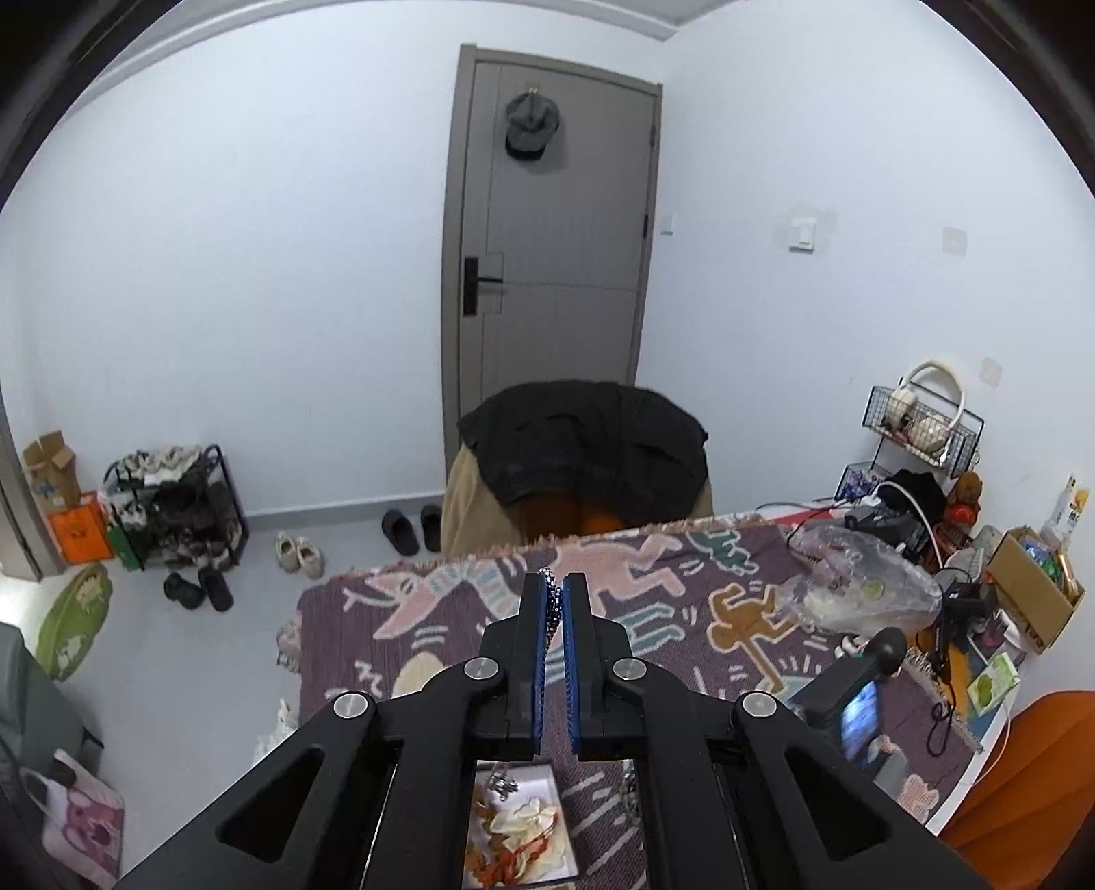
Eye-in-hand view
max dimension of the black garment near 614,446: 48.2cm.
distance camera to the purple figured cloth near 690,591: 56.4cm.
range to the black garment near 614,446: 77.7cm.
